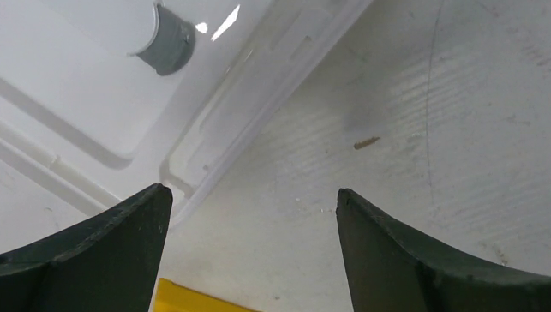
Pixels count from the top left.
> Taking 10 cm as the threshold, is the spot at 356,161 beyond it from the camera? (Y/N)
Y
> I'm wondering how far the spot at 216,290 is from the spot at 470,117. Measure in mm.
Around 184 mm.
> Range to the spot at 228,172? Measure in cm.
Around 19.8 cm.
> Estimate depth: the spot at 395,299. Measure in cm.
That's 8.1 cm.
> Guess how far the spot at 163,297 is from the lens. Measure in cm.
24.6 cm, roughly.
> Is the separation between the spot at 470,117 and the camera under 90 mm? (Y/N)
N
